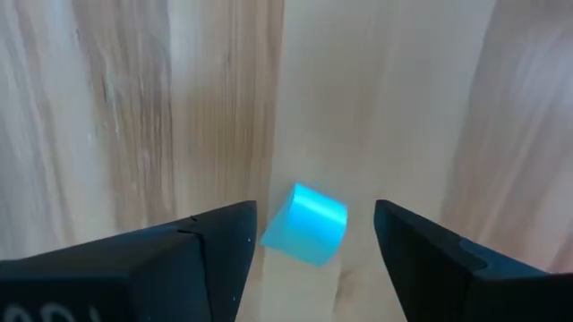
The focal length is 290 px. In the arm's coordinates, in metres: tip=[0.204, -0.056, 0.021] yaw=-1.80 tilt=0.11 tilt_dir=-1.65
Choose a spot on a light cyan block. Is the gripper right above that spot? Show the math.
Light cyan block: pixel (305, 226)
Where the gripper would land: (305, 186)
Gap right in the picture ≈ -0.002 m
Gap up in the picture ≈ -0.015 m
Picture right, in the arm's axes = (cos(yaw), sin(yaw)) = (cos(-1.80), sin(-1.80)) = (-0.227, -0.974)
Picture up, in the arm's axes = (-sin(yaw), cos(yaw)) = (0.974, -0.227)
Move = gap right × picture right + gap up × picture up = -0.002 × (-0.227, -0.974) + (-0.015) × (0.974, -0.227) = (-0.014, 0.005) m
New position = tip + move = (0.204, -0.056) + (-0.014, 0.005) = (0.190, -0.051) m
Length of the move = √((-0.014)² + 0.005²) = 0.015 m
Lined up (within 0.02 m)? 0.015 < 0.02, so yes
